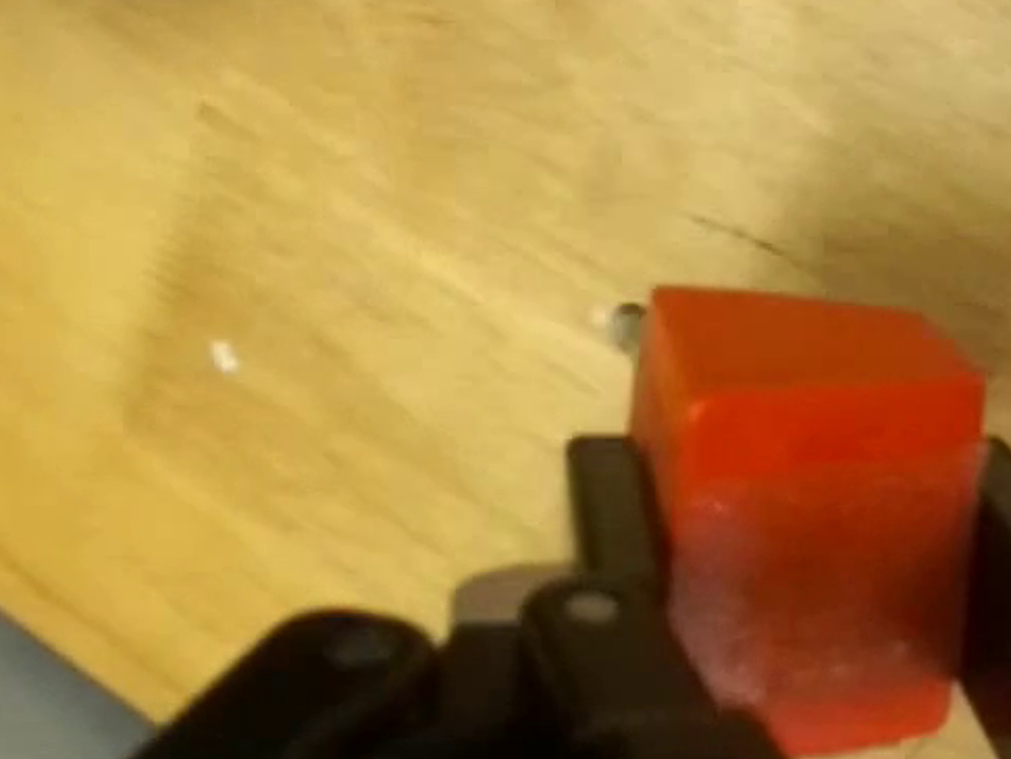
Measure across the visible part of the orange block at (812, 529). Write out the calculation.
Actual span ≈ 3.3 cm
Edge pixels: (661, 511), (971, 549)
Span in pixels = √((971 - 661)² + (549 - 511)²) = 312 px
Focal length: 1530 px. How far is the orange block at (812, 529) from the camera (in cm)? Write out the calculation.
Distance = focal length × actual span / span in pixels = 1530 × 3.3 / 312 = 16.2 cm
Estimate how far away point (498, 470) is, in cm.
27.6
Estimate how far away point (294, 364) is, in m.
0.285
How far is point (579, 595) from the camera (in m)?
0.127
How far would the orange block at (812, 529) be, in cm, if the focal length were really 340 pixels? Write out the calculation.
Distance = focal length × actual span / span in pixels = 340 × 3.3 / 312 = 3.6 cm
